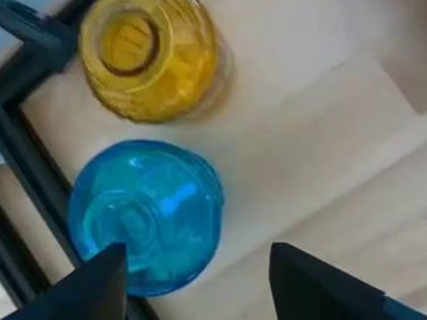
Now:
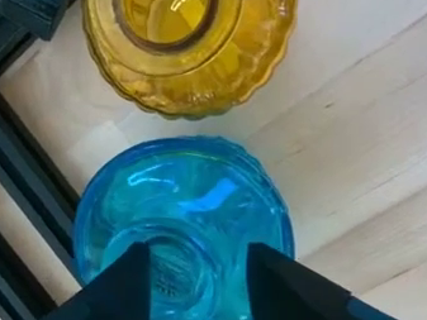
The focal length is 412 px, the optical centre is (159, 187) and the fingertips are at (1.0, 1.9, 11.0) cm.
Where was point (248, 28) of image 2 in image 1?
[182, 62]
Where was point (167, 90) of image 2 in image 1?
[133, 102]
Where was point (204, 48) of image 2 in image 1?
[153, 72]
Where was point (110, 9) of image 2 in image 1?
[95, 49]
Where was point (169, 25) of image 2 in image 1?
[131, 59]
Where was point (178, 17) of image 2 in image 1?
[137, 54]
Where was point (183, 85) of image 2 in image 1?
[142, 98]
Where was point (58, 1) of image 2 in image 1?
[71, 47]
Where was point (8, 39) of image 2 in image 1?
[32, 73]
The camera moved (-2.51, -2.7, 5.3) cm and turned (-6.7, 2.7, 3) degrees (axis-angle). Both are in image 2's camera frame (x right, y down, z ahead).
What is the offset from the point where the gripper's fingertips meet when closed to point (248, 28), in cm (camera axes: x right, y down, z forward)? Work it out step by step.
In image 1: (182, 62)
Lens distortion: small
Corrected for the turn = (182, 62) rotated by (6.7, -2.7, -3) degrees = (155, 7)
Disparity in x = 155 - 248 = -93 px
Pixels from centre = 155 - 159 = -4 px
Depth = (focal length * move right - pixels from centre * move ahead) / disparity = (412 * (-2.51) - (-4) * 5.3) / (-93) = (-1034.12 - (-21.2)) / (-93) = -1012.92 / (-93) = 10.9 cm
Right of the camera = (x - centre x) * depth / focal length = (248 - 159) * 10.9 / 412 = 2.4 cm
Down from the camera = (y - centre y) * depth / focal length = (28 - 187) * 10.9 / 412 = -4.2 cm
Offset = (right, down, depth) - fingertips = (2.4, -4.2, 10.9) - (1.0, 1.9, 11.0) = (1.4, -6.1, -0.1) cm
Between the fingers? no
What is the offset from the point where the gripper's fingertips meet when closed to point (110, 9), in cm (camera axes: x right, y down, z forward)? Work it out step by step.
In image 1: (95, 49)
Lens distortion: small
Corrected for the turn = (95, 49) rotated by (6.7, -2.7, -3) degrees = (62, -4)
Disparity in x = 62 - 110 = -48 px
Pixels from centre = 62 - 159 = -97 px
Depth = (focal length * move right - pixels from centre * move ahead) / disparity = (412 * (-2.51) - (-97) * 5.3) / (-48) = (-1034.12 - (-514.1)) / (-48) = -520.02 / (-48) = 10.8 cm
Right of the camera = (x - centre x) * depth / focal length = (110 - 159) * 10.8 / 412 = -1.3 cm
Down from the camera = (y - centre y) * depth / focal length = (9 - 187) * 10.8 / 412 = -4.7 cm
Offset = (right, down, depth) - fingertips = (-1.3, -4.7, 10.8) - (1.0, 1.9, 11.0) = (-2.3, -6.6, -0.2) cm
Between the fingers? no
